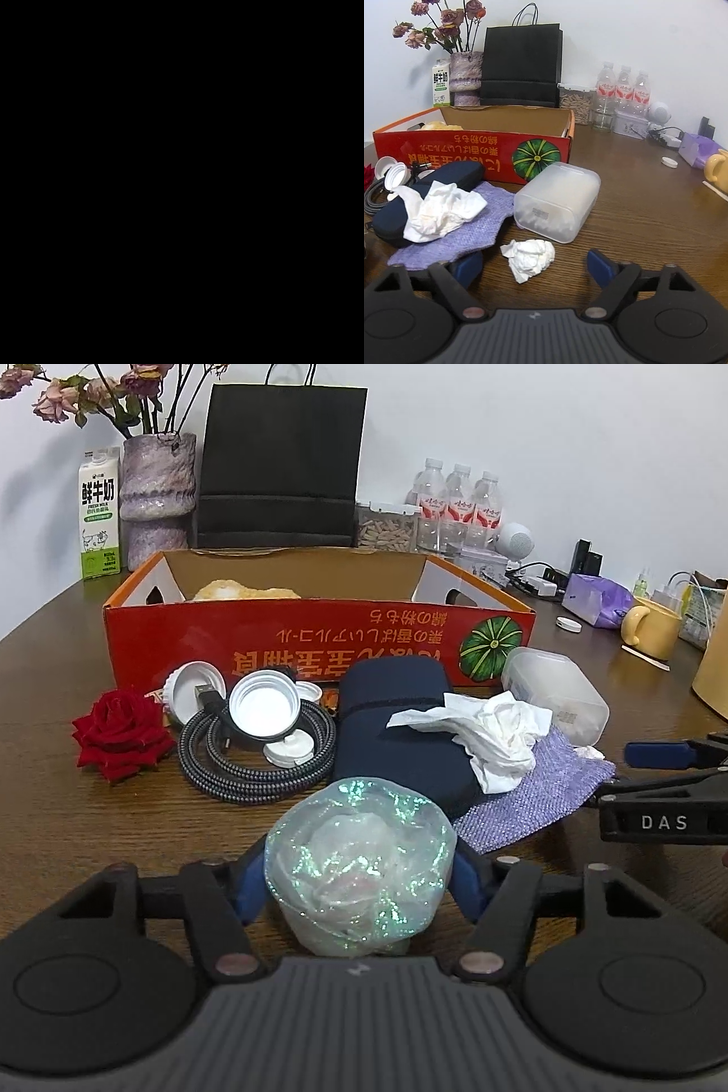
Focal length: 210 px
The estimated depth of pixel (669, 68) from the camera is 56.7 cm.
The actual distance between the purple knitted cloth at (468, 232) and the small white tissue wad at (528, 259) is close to 4.9 cm.
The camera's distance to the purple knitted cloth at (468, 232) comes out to 14.2 cm.
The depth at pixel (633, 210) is 24.5 cm.
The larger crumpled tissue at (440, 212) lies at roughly 14.6 cm from the camera.
